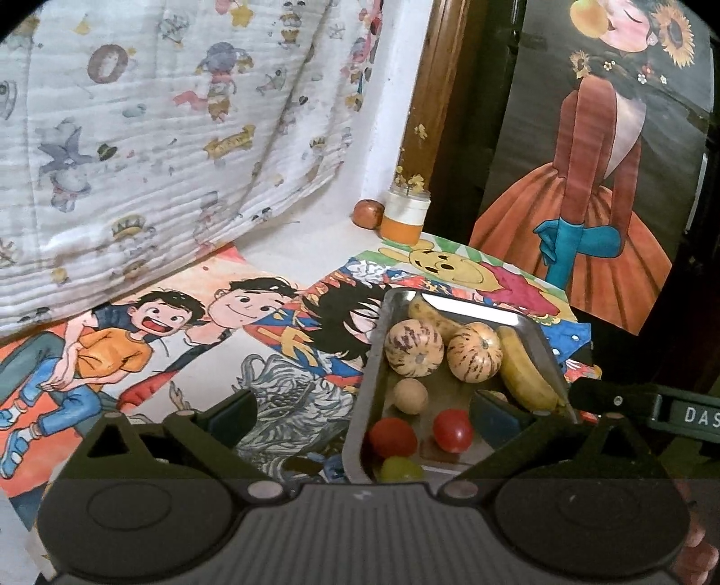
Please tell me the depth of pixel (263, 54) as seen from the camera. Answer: 0.271 m
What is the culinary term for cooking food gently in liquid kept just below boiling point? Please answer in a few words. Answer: It is called simmering.
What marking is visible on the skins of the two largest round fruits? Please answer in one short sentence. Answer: Their pale skins bear dark, broken stripes.
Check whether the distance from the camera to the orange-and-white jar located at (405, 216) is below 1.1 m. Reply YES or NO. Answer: YES
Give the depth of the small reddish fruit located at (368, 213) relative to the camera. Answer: 0.643 m
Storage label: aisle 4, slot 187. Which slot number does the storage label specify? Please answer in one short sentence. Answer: The label specifies slot 187.
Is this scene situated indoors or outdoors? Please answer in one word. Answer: Indoors
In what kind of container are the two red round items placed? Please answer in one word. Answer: Tray
